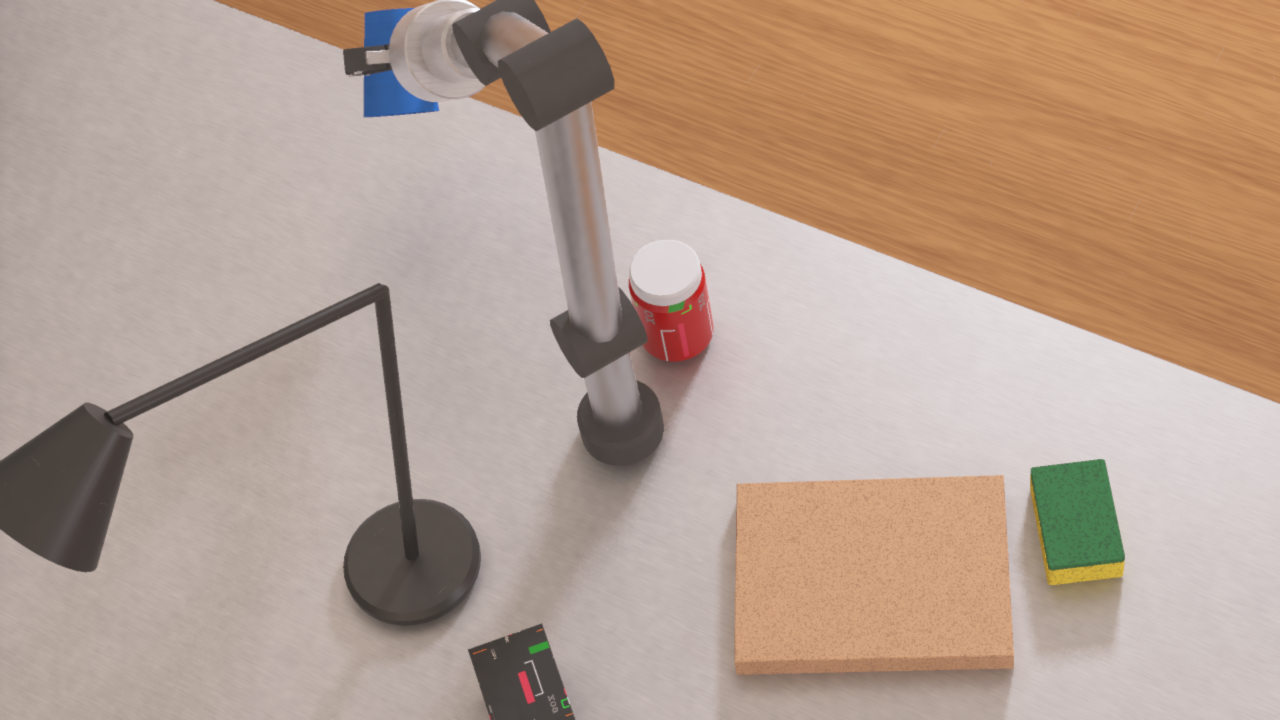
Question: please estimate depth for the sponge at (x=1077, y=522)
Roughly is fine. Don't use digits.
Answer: One hundred ninety-five centimetres.

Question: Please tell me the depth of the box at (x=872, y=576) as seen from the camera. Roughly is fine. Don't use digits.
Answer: One hundred ninety-six centimetres.

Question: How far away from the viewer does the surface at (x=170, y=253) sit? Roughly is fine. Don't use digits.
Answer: Two hundred twenty-six centimetres.

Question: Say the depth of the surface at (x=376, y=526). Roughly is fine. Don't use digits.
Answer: Two hundred five centimetres.

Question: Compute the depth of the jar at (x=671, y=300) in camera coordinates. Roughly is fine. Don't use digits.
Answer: Two hundred four centimetres.

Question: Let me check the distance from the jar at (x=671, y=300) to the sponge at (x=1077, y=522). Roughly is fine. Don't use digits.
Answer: Thirty-nine centimetres.

